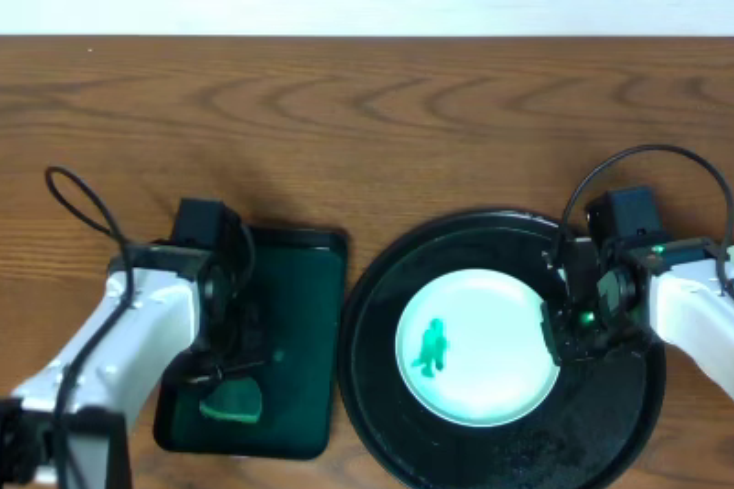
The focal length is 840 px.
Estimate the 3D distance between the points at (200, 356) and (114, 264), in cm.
15.5
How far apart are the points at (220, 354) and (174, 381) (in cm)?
6.5
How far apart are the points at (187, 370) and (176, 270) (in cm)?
19.9
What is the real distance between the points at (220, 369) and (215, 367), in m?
0.009
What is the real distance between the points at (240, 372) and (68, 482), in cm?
38.0
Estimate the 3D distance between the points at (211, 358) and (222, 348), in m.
0.014
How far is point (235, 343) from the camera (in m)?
0.788
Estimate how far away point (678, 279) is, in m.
0.627
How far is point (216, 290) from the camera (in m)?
0.664
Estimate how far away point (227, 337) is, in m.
0.762
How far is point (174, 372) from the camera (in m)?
0.807
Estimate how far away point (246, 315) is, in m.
0.819
